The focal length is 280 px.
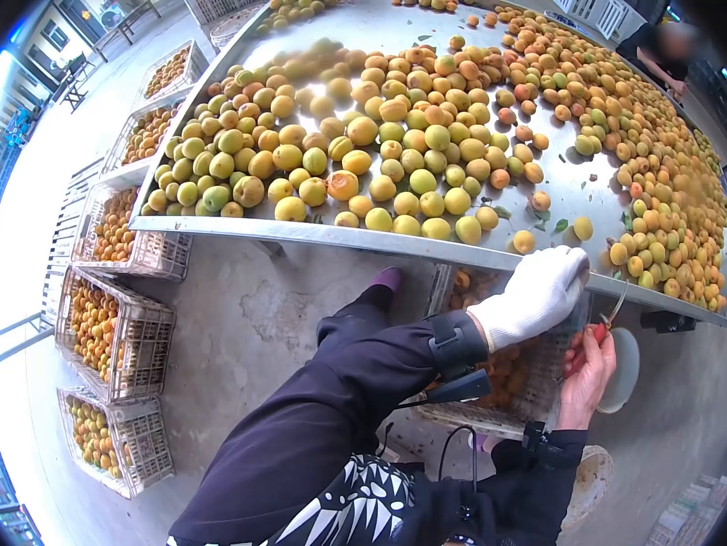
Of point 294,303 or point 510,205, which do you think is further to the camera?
point 294,303

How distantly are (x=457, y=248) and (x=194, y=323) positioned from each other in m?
0.86

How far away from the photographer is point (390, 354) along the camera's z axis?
0.26m

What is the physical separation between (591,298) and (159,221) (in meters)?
0.88

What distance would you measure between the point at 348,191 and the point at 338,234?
0.07 meters

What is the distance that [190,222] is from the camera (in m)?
0.39

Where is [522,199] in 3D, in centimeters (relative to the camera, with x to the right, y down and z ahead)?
(26.8, -12.7, 40.9)

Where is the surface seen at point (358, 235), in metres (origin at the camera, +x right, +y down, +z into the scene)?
(-0.007, -0.048, 0.355)

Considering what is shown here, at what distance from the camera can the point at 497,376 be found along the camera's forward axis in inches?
25.31

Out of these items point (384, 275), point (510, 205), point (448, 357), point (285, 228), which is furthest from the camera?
point (384, 275)

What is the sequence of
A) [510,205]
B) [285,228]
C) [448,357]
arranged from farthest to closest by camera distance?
[510,205]
[285,228]
[448,357]

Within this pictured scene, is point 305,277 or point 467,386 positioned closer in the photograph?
point 467,386

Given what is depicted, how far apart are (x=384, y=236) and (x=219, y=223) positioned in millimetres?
248

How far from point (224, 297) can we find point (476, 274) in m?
0.77

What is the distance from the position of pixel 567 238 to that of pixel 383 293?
378mm

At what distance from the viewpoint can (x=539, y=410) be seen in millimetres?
517

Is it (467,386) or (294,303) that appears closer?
(467,386)

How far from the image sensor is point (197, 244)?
0.88m

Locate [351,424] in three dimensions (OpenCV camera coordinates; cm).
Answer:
(-1.1, 13.8, 23.0)

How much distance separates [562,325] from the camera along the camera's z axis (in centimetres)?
55.0

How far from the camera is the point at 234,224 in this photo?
376 mm

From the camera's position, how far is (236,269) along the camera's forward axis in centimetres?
83.7

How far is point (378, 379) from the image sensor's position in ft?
0.83
